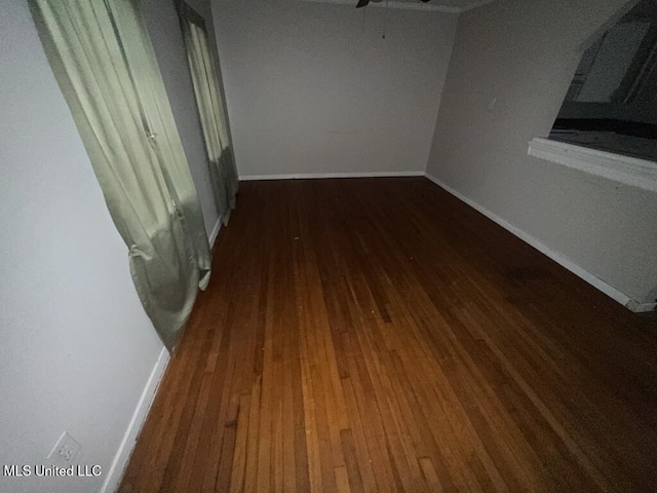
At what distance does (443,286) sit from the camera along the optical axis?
6.90 feet

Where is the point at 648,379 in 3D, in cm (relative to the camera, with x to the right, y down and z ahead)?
(179, 75, 147)

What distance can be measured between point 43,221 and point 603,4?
11.7ft

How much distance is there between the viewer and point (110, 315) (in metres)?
1.03

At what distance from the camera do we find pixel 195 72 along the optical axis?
2.14 m

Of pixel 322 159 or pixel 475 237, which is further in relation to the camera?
pixel 322 159

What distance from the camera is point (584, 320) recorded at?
1.84 meters

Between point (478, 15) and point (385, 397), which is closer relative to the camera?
point (385, 397)

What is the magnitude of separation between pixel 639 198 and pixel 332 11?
3675 millimetres

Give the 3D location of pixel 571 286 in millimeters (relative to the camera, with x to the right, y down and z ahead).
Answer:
(1995, 325, 2158)

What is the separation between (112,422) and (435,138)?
477cm

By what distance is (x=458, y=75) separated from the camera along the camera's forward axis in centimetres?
362

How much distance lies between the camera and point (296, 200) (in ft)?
11.5

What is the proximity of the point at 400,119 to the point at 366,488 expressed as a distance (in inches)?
171

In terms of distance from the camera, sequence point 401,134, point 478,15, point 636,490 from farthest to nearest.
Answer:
point 401,134, point 478,15, point 636,490

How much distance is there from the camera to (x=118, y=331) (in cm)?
109

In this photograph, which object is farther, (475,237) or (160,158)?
(475,237)

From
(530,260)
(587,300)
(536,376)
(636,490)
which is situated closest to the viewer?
(636,490)

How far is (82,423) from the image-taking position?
893 mm

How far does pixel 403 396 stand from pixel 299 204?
254 centimetres

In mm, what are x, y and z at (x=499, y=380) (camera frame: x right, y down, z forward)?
(937, 734, 1439)

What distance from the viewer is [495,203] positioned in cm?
311

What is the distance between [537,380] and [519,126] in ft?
8.16
